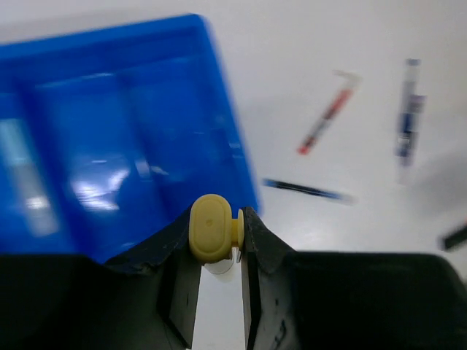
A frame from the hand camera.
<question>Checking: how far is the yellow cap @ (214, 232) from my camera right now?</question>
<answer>10.5 cm.</answer>
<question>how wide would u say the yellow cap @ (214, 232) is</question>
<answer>2.1 cm.</answer>
